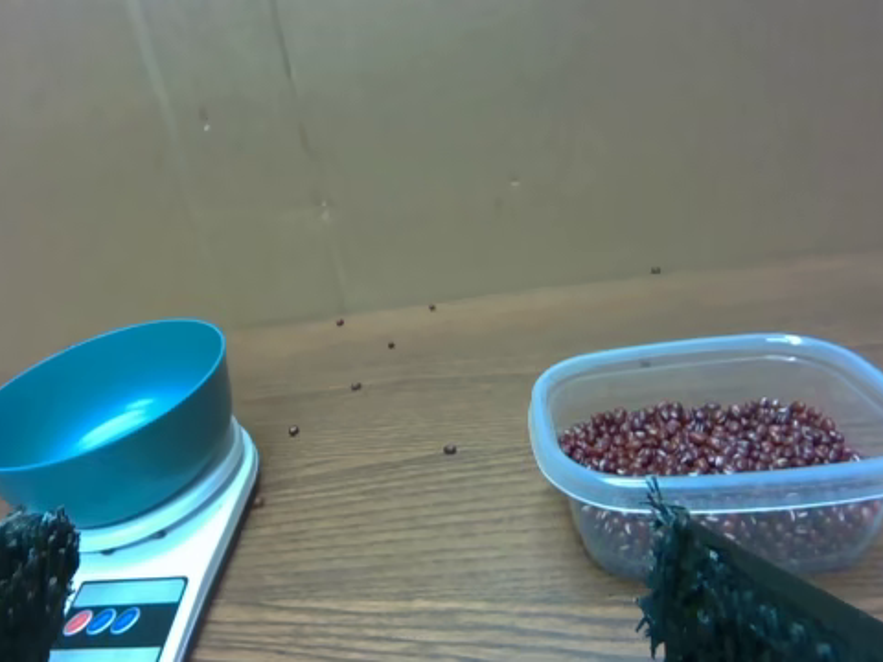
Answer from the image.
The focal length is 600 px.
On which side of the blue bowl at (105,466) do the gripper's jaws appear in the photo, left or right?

Right

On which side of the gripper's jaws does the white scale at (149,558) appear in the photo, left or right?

Left

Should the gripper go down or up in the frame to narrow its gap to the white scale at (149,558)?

Down

